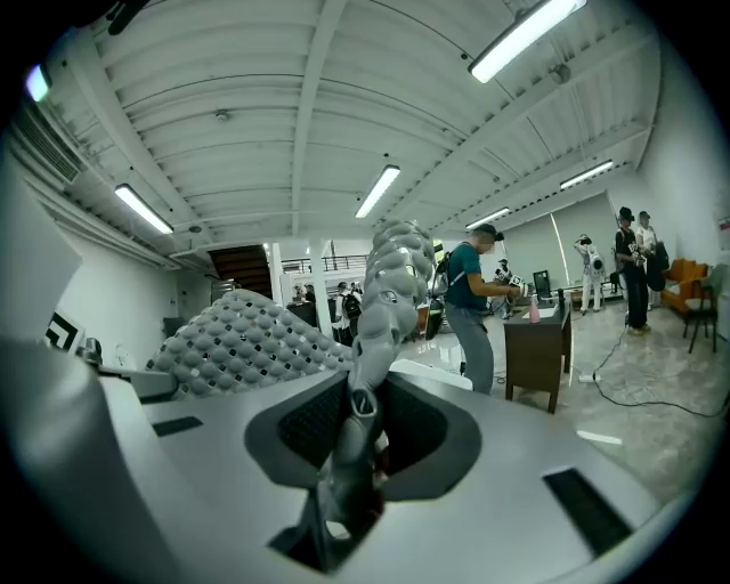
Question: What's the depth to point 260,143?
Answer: 1306 mm

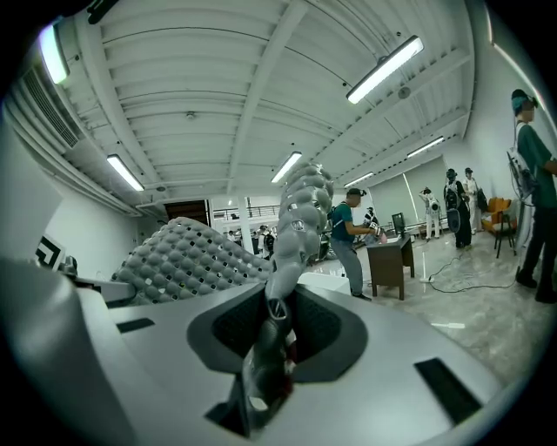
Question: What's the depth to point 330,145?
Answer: 2520 mm

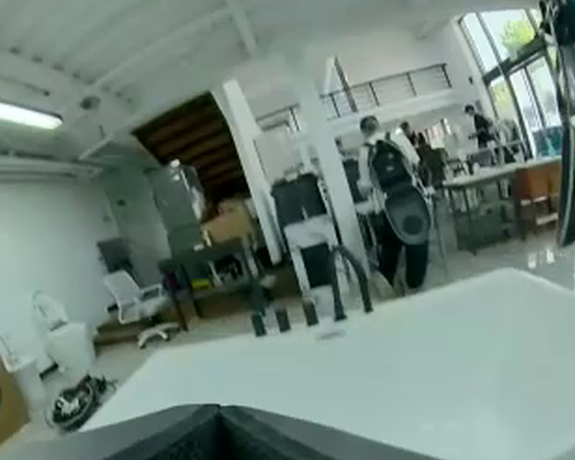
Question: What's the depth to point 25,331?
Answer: 2212 mm

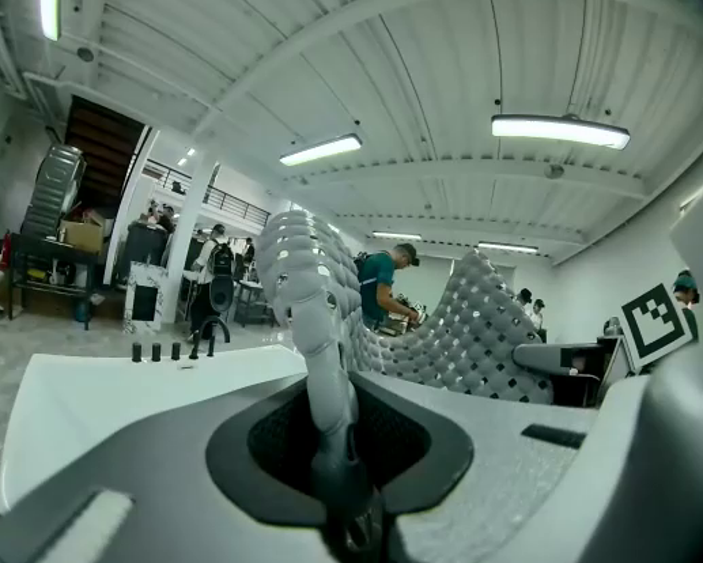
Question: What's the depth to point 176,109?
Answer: 1616 mm

